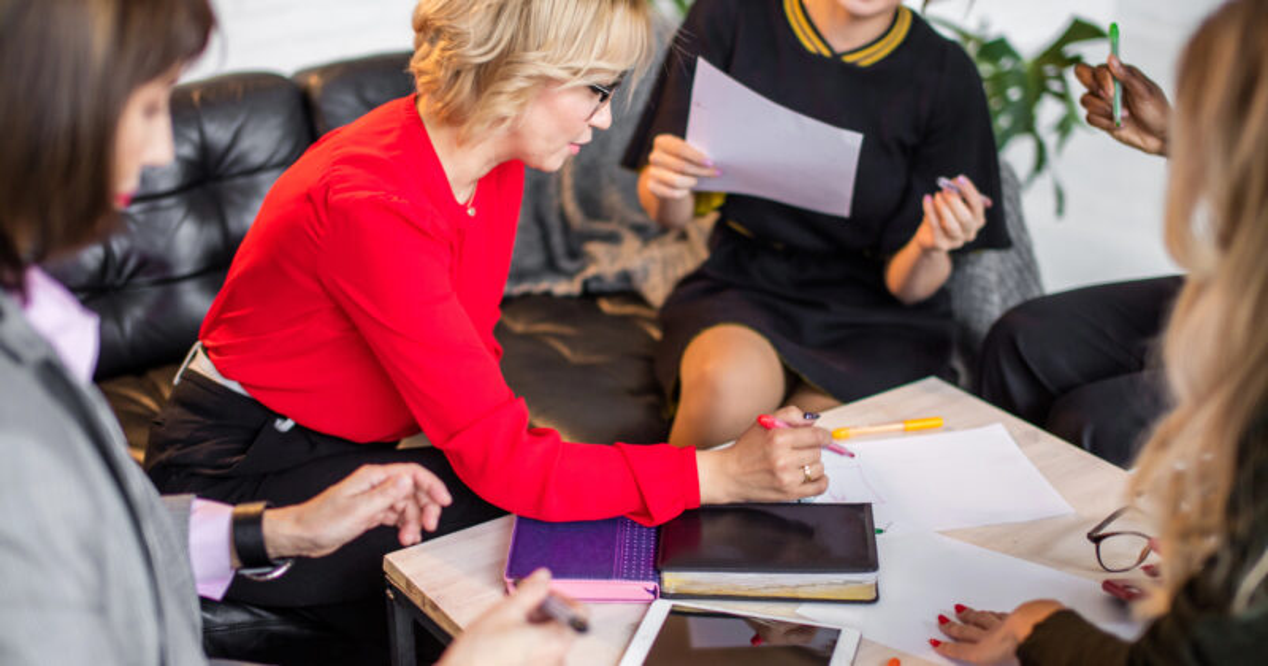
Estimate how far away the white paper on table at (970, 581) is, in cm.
111.0
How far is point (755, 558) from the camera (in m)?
1.112
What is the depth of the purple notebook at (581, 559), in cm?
114.1
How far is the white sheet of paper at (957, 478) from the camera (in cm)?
131.2
